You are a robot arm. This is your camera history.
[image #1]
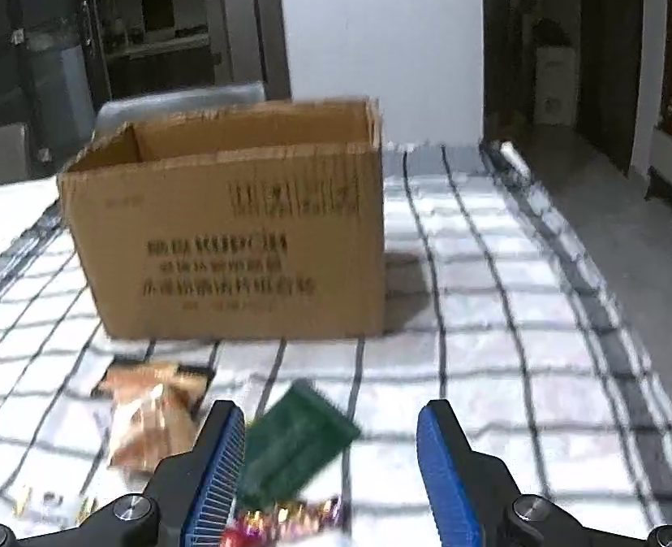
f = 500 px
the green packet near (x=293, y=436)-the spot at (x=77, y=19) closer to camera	The green packet near (x=293, y=436)
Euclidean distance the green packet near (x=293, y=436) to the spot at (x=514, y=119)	3481 millimeters
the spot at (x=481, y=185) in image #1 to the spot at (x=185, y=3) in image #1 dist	3641 millimeters
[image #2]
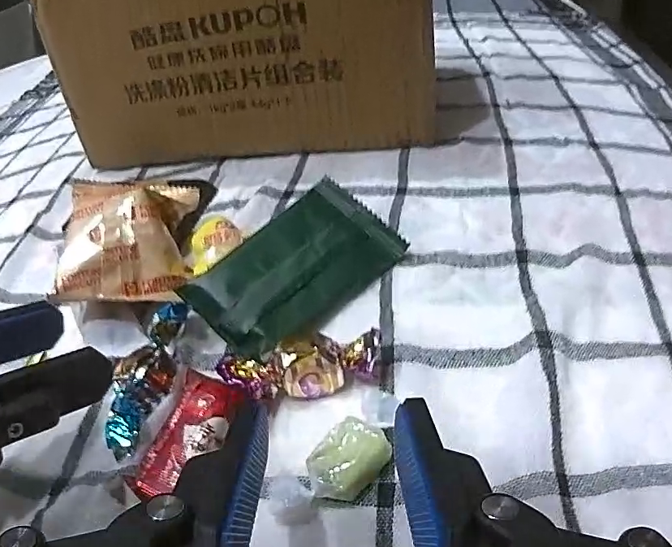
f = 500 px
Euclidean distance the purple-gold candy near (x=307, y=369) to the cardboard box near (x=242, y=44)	179 millimeters
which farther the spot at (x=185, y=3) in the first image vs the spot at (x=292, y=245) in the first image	The spot at (x=185, y=3) in the first image
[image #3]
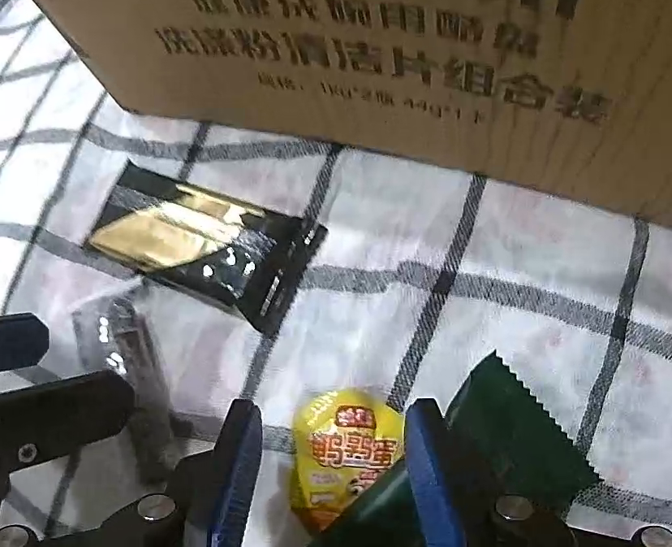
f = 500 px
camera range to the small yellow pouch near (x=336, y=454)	129 millimeters
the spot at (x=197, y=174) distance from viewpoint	189 millimeters
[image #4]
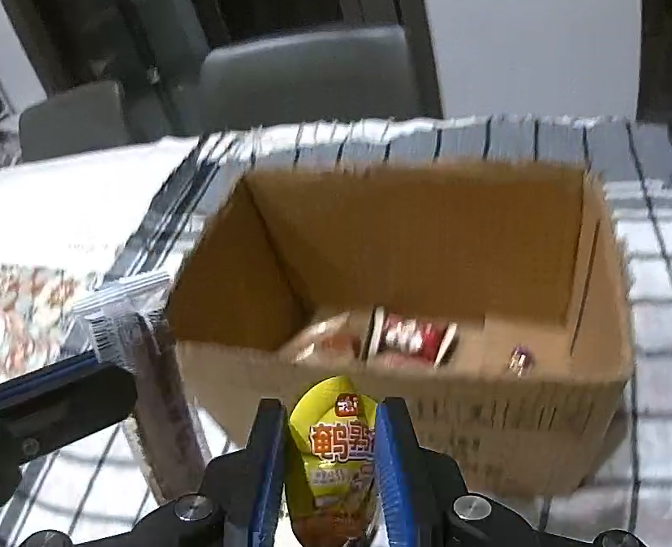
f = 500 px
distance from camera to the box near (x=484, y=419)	210 millimeters
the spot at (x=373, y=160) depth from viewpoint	595 millimeters
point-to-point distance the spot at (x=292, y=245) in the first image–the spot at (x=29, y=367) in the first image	262 millimeters
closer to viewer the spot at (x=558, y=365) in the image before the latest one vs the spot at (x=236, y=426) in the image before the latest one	The spot at (x=236, y=426) in the image before the latest one
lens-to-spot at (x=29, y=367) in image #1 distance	373 millimeters
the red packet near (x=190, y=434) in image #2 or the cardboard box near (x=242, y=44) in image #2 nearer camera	The red packet
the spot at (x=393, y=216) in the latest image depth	329 millimeters
